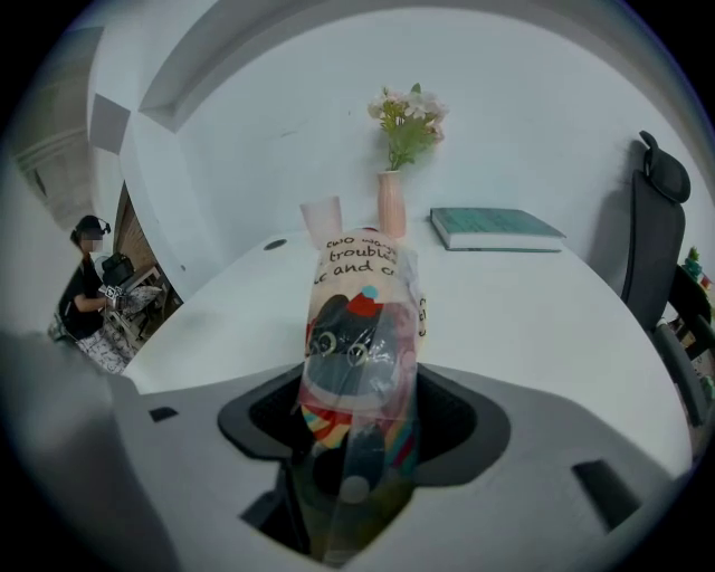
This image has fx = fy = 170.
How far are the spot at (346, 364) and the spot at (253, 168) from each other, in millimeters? Approximately 624 millimeters.
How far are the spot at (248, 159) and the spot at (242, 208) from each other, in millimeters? Approximately 180 millimeters.
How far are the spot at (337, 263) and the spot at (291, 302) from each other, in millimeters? Approximately 152 millimeters.
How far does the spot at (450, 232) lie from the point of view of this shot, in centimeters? Approximately 26.0 centimeters.
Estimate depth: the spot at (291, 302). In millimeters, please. Approximately 226 millimeters.
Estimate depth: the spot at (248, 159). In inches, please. Approximately 15.9 inches.
